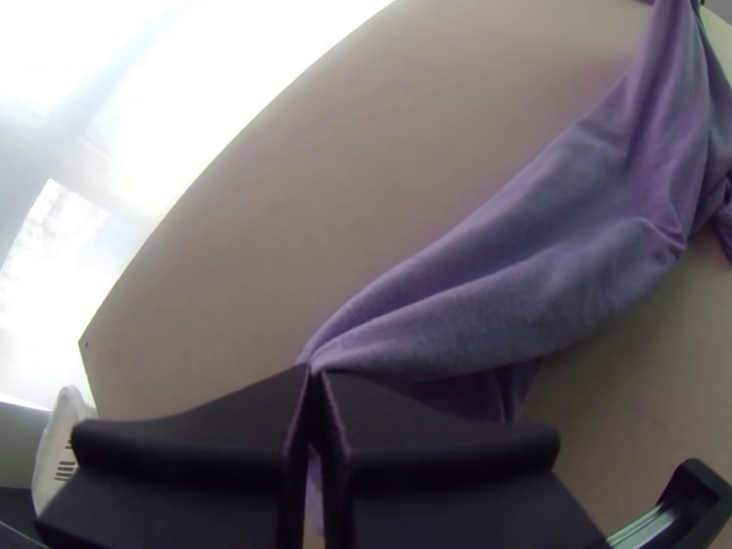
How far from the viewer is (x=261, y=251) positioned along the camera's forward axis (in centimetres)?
33.2

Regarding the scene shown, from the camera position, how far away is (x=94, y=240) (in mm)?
465

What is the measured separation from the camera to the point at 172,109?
450 millimetres

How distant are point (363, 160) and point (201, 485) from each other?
0.328 metres

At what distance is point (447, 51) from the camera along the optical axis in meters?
0.357

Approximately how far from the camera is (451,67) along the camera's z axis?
1.131 ft

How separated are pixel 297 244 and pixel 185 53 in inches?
15.06

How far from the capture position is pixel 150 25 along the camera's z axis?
340mm

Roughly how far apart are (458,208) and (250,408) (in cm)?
25.5

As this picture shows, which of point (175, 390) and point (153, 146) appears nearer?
point (175, 390)

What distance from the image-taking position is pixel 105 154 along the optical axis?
40.7 cm

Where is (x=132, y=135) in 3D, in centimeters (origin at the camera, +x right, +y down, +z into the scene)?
(-35.3, -22.2, 42.6)

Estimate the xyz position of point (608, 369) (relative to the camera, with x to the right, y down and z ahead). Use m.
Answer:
(0.175, 0.064, 0.199)

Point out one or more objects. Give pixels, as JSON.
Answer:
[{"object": "blue t-shirt", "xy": [501, 264]}]

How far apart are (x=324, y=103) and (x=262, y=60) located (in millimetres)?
231

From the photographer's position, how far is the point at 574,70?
292 millimetres

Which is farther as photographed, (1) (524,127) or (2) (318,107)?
(2) (318,107)
